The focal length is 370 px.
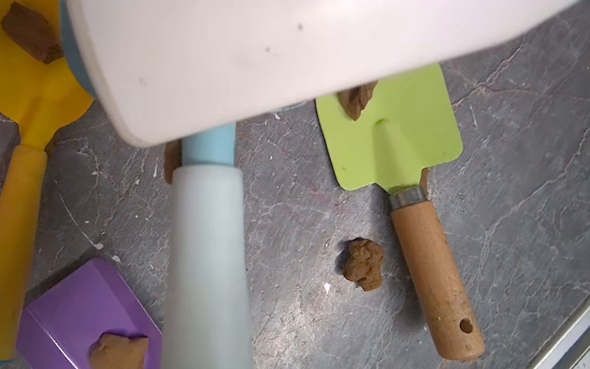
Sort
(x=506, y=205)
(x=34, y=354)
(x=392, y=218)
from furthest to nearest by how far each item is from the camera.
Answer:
(x=506, y=205), (x=392, y=218), (x=34, y=354)

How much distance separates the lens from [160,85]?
6.7 centimetres

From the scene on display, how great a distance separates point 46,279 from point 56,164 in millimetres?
63

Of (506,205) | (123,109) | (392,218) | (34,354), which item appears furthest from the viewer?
(506,205)

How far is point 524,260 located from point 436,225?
0.267 feet

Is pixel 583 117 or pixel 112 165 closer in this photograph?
pixel 112 165

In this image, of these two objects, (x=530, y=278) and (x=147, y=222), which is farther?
(x=530, y=278)

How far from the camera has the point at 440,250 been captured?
0.723 ft

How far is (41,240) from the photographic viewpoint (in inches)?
7.18

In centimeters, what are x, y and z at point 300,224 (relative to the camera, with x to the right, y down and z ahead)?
(0.1, 2.3, 22.7)

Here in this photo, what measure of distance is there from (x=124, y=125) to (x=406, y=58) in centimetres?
5.5

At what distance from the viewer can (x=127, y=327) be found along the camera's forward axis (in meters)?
0.189

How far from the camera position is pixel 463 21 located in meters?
0.073

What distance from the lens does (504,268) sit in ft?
0.869

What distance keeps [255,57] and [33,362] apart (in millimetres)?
205

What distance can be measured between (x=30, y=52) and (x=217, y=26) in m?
0.178

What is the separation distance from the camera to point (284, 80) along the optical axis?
0.234 ft

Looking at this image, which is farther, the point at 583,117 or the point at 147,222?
the point at 583,117

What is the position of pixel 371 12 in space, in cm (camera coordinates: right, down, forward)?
(1.2, -2.8, 6.9)

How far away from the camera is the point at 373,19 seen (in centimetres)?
7.0

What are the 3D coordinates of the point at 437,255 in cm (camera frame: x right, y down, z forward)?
(7.2, 3.6, 21.9)

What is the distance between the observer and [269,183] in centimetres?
22.3
